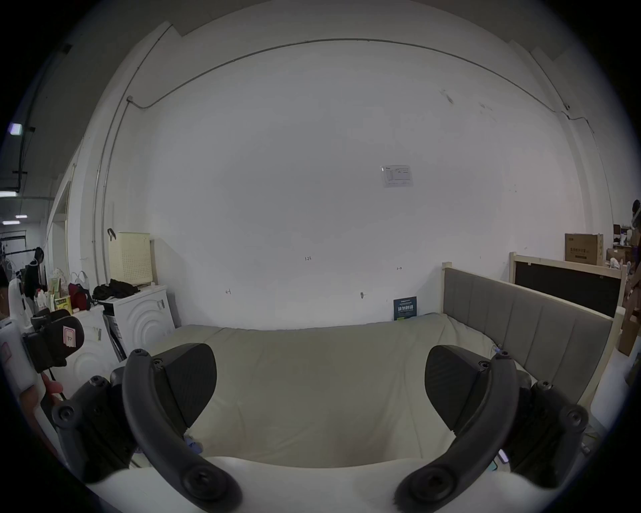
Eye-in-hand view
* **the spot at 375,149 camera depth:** 117 cm
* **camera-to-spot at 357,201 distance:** 121 cm
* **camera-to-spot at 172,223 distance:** 132 cm
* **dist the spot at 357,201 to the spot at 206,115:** 162 cm
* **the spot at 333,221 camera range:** 123 cm
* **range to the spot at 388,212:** 120 cm
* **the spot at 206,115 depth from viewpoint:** 123 cm
